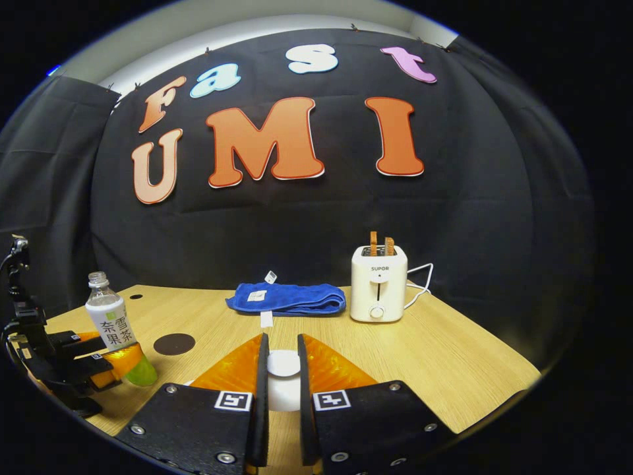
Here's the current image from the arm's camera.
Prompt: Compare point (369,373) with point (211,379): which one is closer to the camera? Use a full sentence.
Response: Between point (369,373) and point (211,379), the one closer to the camera is point (211,379).

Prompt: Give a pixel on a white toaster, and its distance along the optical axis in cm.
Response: (378,284), 39 cm

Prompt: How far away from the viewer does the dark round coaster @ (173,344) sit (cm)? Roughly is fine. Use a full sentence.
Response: The range from the camera to the dark round coaster @ (173,344) is 30 cm.

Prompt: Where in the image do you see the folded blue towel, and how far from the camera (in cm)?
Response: (288,297), 51 cm

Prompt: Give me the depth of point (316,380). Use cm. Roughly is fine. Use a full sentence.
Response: From the viewpoint of this photo, point (316,380) is 8 cm away.

